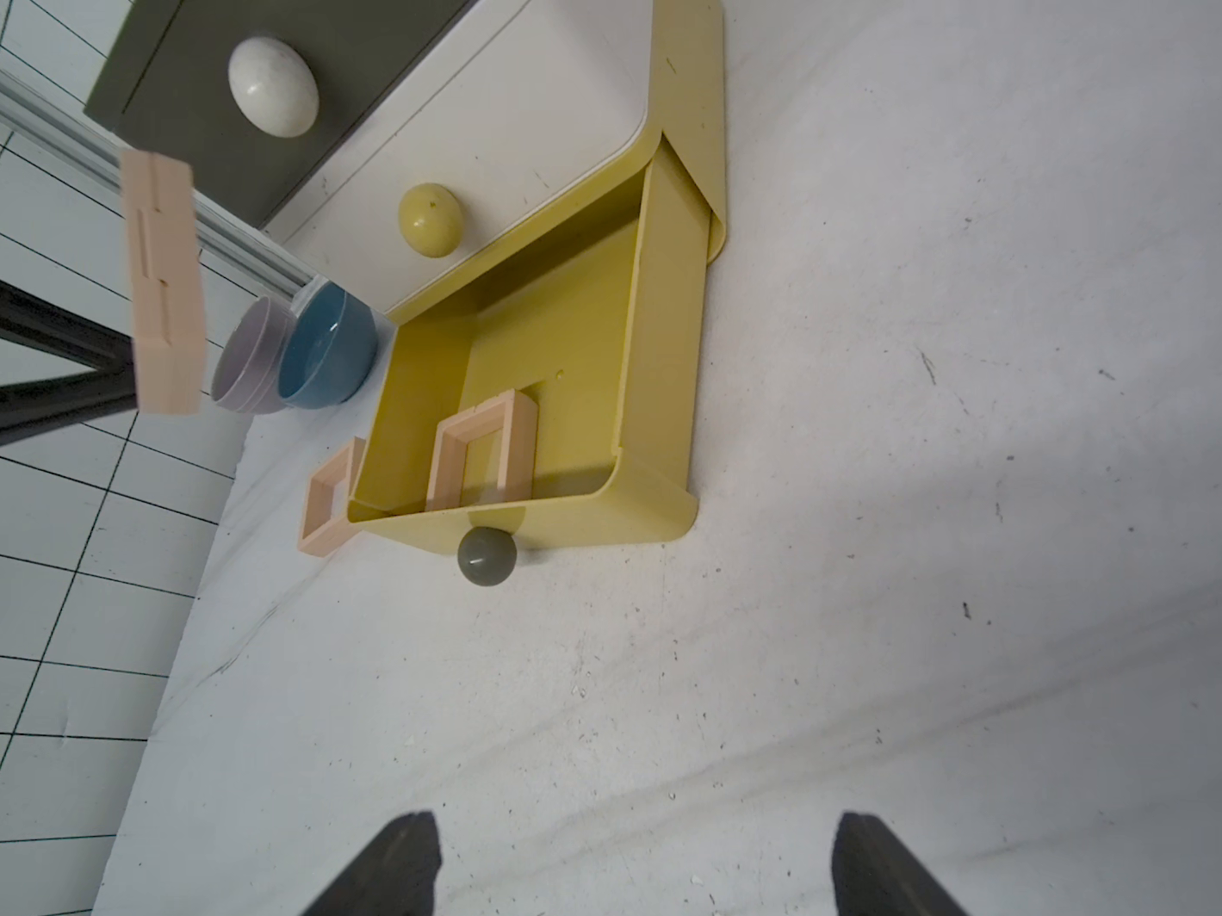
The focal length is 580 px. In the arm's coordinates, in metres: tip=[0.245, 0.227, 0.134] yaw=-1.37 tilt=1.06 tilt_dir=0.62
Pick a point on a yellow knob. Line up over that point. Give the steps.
Yellow knob: pixel (429, 209)
Spot straight below the gripper: (864, 838)
Offset right in the image ≈ -0.115 m
Offset up in the image ≈ 0.229 m
Image right, in the arm's axes = (cos(yaw), sin(yaw)) = (cos(-1.37), sin(-1.37)) = (0.199, -0.980)
Image up, in the arm's axes = (-sin(yaw), cos(yaw)) = (0.980, 0.199)
Move = offset right * image right + offset up * image up = -0.115 * (0.199, -0.980) + 0.229 * (0.980, 0.199) = (0.202, 0.158) m
Goal = tip + move = (0.245, 0.227) + (0.202, 0.158) = (0.447, 0.385) m
Distance to move = sqrt(0.202^2 + 0.158^2) = 0.256 m
Lined up before the move (within 0.02 m)? 0.256 >= 0.02, so no
